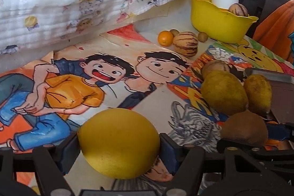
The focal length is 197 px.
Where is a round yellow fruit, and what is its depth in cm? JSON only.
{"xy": [119, 143], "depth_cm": 12.7}
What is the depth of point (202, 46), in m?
0.441
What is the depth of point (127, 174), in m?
0.130
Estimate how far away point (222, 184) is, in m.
0.057
